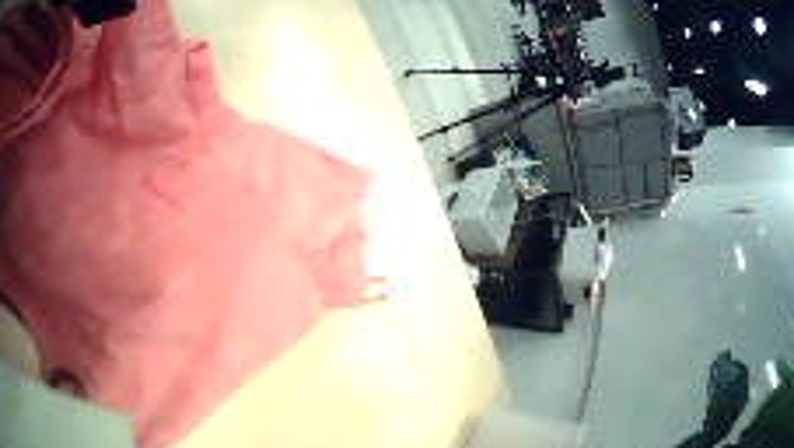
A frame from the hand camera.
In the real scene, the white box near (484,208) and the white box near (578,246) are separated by 19.0 inches, point to point.
